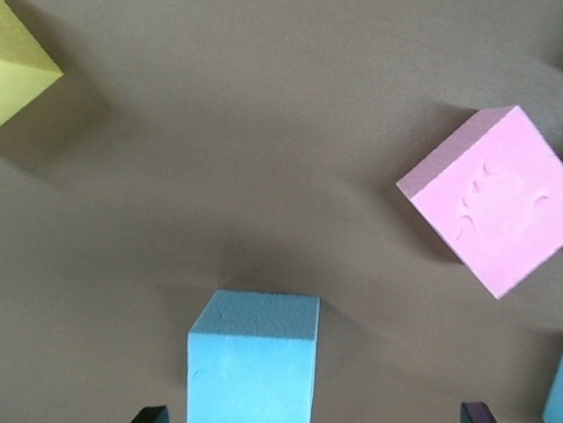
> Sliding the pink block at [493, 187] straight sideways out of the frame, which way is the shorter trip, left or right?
right
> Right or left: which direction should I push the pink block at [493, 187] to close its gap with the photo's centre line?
left
